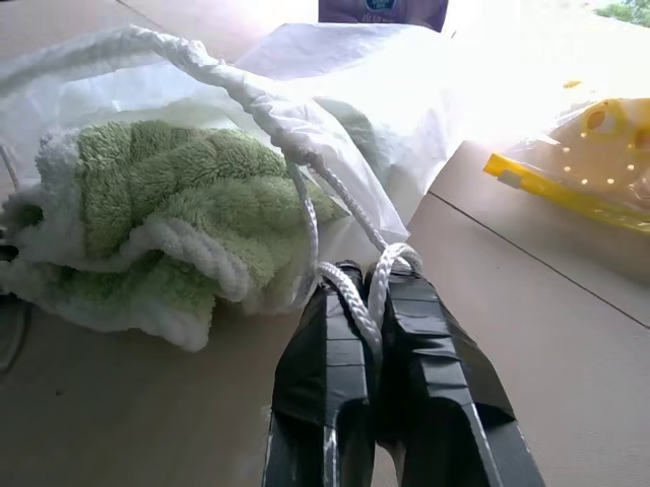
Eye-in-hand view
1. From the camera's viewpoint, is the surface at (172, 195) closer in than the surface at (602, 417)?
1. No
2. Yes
2.
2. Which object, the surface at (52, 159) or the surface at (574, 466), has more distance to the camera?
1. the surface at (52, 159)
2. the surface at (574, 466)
2.
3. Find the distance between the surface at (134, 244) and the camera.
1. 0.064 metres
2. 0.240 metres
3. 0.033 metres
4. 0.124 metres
4.
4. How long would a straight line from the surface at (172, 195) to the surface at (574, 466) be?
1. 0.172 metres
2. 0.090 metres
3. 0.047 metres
1.
